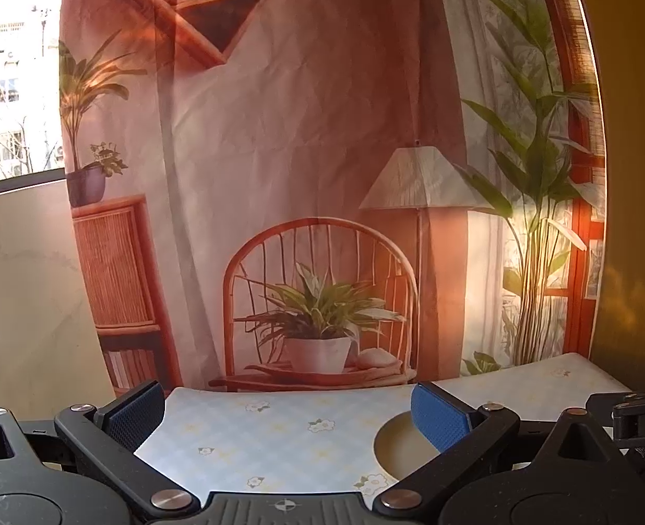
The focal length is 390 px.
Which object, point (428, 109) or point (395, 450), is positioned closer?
point (395, 450)

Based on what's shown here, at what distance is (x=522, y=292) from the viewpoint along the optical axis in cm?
80.4

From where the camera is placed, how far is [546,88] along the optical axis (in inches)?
27.35

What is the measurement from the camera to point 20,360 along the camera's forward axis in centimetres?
78.0

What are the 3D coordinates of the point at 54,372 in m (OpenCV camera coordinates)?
(-0.735, 0.293, 0.862)

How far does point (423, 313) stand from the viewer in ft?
2.653

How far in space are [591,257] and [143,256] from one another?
3.368ft

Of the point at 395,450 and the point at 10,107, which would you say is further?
the point at 10,107

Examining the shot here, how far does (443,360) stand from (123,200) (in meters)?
0.781

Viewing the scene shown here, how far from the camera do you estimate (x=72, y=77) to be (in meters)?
0.660

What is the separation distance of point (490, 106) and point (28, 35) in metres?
2.960

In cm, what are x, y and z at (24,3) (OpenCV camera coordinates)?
(-208.2, -198.6, 173.9)

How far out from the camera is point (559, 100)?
0.700 meters

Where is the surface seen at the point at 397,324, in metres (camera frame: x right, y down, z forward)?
(0.158, 0.128, 0.808)

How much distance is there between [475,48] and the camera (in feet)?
2.217

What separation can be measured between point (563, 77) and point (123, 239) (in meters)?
1.034

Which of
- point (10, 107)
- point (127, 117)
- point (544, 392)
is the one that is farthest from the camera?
point (10, 107)

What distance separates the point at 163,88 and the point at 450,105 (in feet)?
1.860

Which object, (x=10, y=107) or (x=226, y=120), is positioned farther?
(x=10, y=107)

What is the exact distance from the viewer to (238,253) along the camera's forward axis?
0.769m

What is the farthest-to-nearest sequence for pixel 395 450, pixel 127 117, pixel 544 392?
pixel 127 117, pixel 544 392, pixel 395 450

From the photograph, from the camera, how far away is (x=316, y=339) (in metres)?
0.812

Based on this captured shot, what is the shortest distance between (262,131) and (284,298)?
1.097 feet
